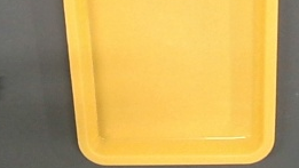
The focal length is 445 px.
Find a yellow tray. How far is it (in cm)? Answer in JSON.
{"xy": [171, 38], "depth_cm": 59.2}
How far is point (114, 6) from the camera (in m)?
0.586
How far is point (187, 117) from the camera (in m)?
0.620
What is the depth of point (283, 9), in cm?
56.7
